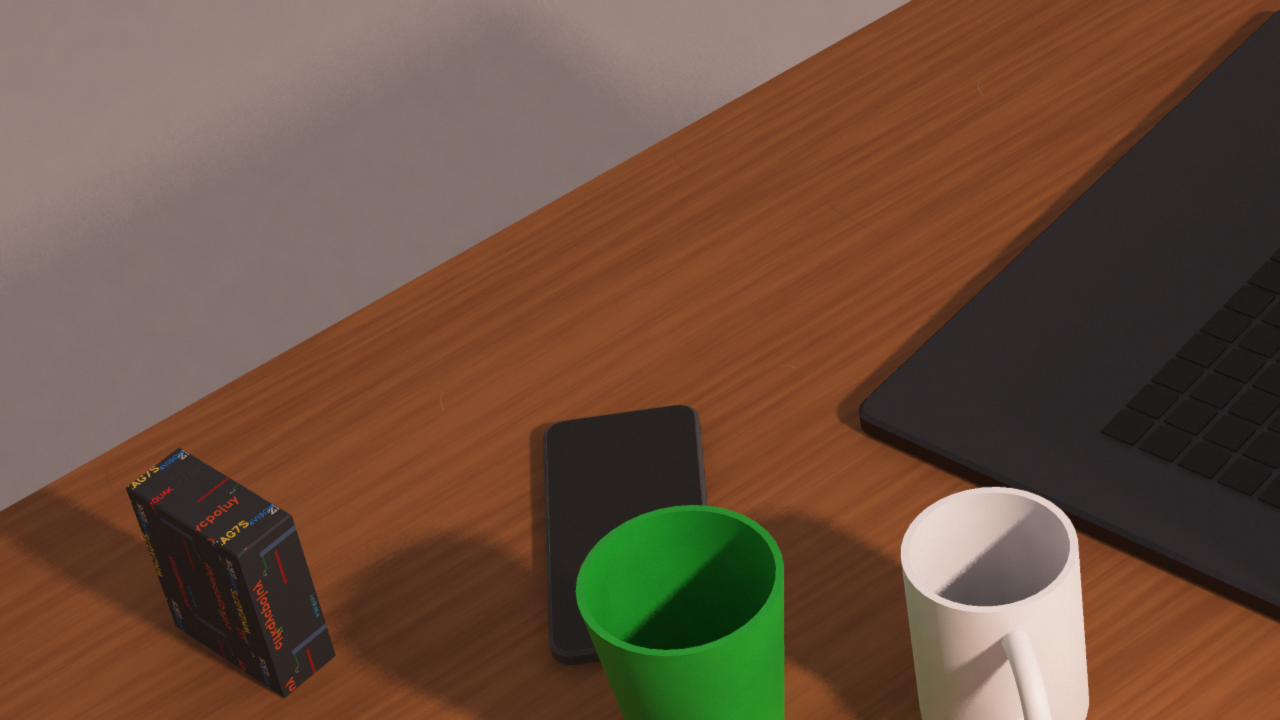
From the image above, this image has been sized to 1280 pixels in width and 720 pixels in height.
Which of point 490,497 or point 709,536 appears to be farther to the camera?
point 490,497

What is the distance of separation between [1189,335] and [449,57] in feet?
4.883

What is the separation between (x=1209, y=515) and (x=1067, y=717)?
0.123m

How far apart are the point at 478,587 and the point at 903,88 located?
0.378 m

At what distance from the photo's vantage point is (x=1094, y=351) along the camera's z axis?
1.264 m

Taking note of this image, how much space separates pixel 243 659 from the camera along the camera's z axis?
1201mm

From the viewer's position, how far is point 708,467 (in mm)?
1262

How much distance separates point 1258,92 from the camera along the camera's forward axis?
4.544 feet

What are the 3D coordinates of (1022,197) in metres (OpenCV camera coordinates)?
(0.180, -0.077, 1.371)

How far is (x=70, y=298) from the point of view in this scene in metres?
2.476

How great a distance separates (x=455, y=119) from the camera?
2.591 m

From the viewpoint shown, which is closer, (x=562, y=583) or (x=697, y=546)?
(x=697, y=546)

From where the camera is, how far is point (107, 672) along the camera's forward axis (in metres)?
1.222

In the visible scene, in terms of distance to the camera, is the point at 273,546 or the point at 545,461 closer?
the point at 273,546

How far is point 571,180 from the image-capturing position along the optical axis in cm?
249.8

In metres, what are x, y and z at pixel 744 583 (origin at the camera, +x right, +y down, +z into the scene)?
(0.040, 0.085, 1.104)

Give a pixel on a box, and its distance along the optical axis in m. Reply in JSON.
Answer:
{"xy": [232, 571], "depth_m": 1.153}

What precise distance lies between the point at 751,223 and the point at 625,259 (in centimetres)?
6.3
